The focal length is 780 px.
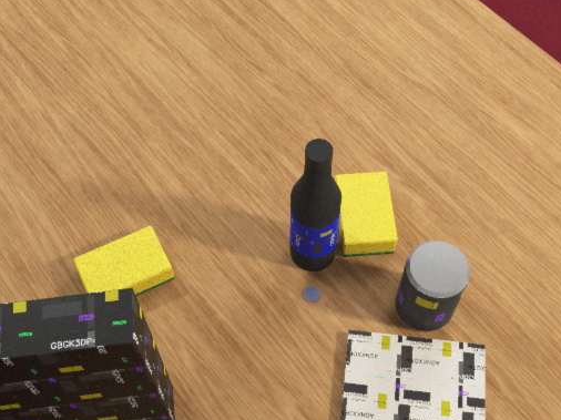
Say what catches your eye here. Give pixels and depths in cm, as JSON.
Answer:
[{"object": "sponge", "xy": [125, 264], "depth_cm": 98.5}, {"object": "bottle", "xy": [315, 210], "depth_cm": 88.9}]

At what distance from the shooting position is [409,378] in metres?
0.926

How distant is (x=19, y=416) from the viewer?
79.6cm

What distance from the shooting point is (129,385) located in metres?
0.758

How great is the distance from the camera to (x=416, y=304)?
91.3 cm

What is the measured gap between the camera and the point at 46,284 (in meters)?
1.008

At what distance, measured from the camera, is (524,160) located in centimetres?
110.3

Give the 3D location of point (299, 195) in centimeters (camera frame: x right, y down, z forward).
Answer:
(2.2, -1.6, 88.9)

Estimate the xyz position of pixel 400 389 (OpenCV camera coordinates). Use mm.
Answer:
(143, 214, 919)

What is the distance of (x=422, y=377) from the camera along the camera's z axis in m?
0.927

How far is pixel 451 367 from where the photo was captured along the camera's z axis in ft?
3.061
